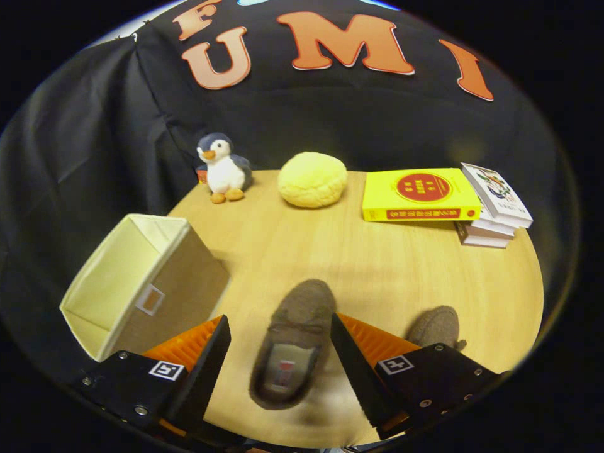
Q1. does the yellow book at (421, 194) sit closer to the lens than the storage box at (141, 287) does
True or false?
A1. False.

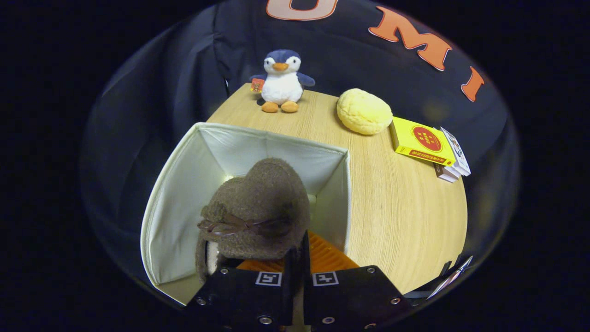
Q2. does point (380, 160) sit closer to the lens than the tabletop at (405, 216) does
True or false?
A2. False.

